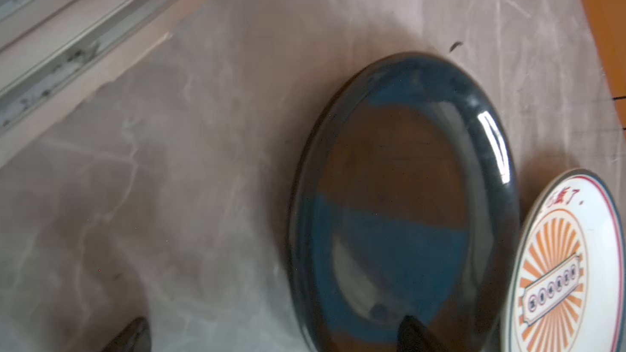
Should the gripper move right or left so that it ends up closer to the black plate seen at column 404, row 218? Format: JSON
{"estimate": "right"}

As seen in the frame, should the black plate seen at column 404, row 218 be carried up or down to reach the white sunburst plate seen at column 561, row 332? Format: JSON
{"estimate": "down"}

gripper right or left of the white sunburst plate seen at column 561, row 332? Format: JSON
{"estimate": "left"}

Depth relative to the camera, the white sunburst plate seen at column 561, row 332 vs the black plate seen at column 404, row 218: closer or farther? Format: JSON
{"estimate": "farther"}

